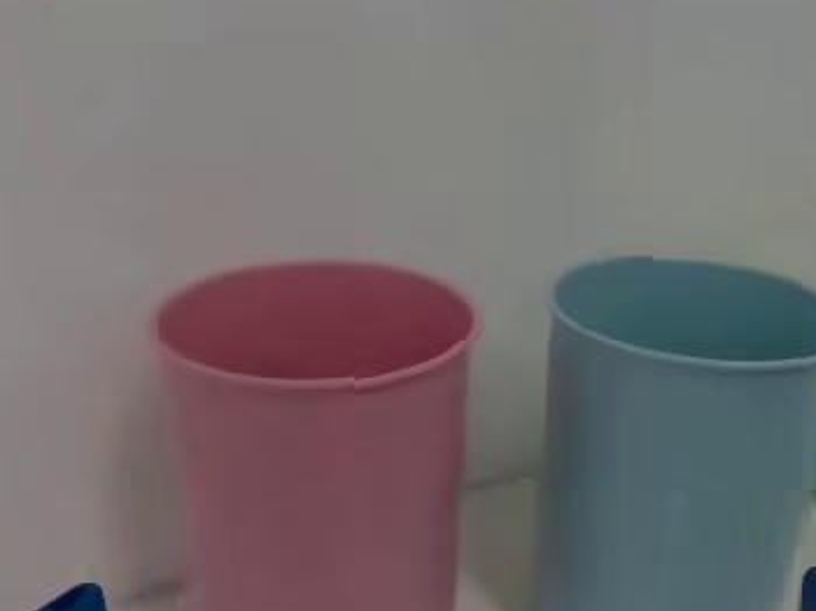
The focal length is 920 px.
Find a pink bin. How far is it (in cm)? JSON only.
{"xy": [320, 451], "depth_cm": 40.9}
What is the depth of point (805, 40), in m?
0.706
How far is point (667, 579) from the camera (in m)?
0.486
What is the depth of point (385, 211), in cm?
58.0
